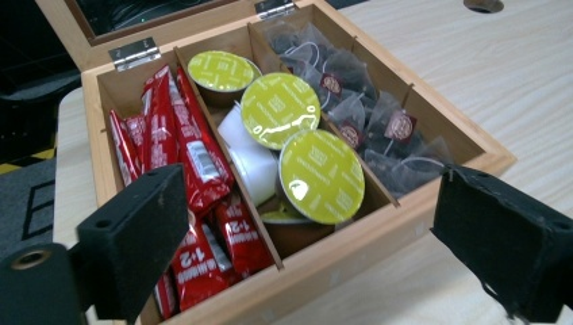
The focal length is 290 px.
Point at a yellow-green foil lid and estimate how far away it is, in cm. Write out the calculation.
Position in the image: (320, 174)
Edge pixels: (300, 134), (343, 220)
Size in pixels = √((343 − 300)² + (220 − 134)²) = 96 px
Actual size ≈ 5.2 cm
Distance = focal length × actual size / size in pixels = 290 × 5.2 / 96 = 15.7 cm
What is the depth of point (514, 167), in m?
0.250
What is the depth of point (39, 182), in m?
1.054
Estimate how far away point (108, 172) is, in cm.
18.3
